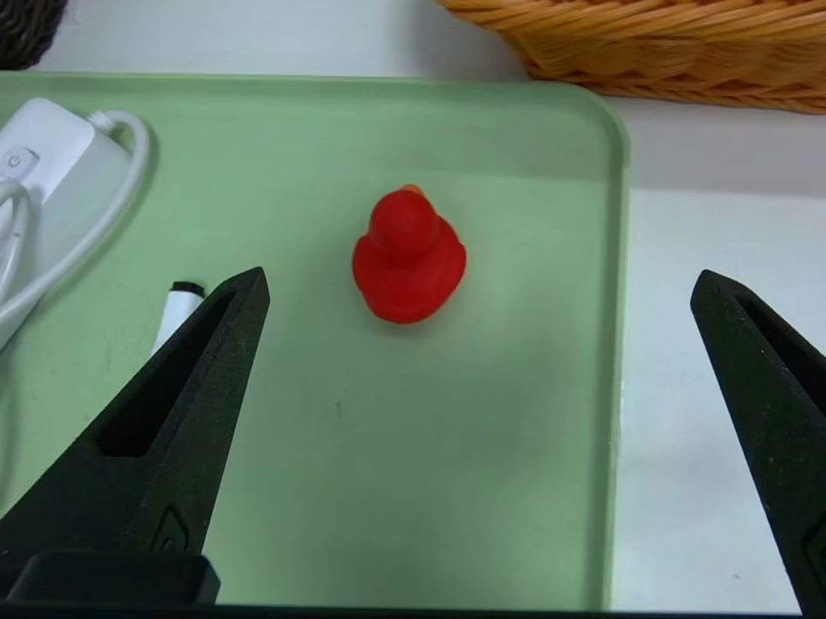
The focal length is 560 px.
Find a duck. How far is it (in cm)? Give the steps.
Pixel: (408, 257)
Endpoints: (370, 220), (443, 305)
Span in the image = √((443 − 370)² + (305 − 220)²) = 112 px
Actual span ≈ 4.3 cm
Depth = focal length × actual span ÷ span in the image = 560 × 4.3 ÷ 112 = 21.5 cm
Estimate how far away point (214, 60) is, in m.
0.30
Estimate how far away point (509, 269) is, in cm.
24.0
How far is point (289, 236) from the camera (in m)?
0.26
